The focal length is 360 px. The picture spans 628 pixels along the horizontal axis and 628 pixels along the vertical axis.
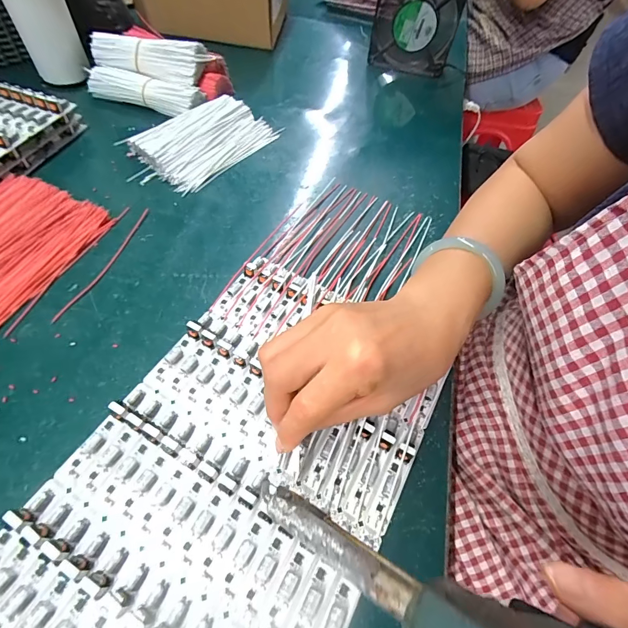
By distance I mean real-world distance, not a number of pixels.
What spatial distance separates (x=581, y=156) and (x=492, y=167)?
21.68 inches

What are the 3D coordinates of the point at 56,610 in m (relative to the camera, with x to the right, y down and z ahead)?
(-0.135, 0.156, 0.191)

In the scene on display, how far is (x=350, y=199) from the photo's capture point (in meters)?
0.40

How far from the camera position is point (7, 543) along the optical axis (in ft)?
0.67

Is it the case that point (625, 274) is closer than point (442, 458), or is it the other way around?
point (625, 274)

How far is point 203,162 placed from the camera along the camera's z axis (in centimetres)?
40.7

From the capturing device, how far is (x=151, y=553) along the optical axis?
0.21 m

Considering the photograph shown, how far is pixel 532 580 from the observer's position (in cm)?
29.0

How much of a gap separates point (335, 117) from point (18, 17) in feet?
1.35

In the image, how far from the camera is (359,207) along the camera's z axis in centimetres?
39.1

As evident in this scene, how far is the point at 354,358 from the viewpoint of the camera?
0.18 metres

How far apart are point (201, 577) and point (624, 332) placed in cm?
25.9

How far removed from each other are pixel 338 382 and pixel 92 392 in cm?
18.7

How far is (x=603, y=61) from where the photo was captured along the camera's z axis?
0.764ft

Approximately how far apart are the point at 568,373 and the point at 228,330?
9.10 inches

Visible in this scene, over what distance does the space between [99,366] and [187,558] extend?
0.15m

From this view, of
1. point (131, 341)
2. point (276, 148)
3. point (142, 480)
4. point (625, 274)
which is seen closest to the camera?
point (625, 274)

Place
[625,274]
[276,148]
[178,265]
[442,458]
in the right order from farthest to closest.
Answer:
[276,148], [178,265], [442,458], [625,274]

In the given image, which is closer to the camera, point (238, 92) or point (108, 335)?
point (108, 335)

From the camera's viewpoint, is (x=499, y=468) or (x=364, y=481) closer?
(x=364, y=481)

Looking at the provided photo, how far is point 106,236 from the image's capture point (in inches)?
13.47

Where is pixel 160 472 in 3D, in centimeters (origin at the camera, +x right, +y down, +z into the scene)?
(-9.8, 10.1, 23.1)

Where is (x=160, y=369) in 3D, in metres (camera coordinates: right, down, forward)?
(-0.114, 0.041, 0.269)
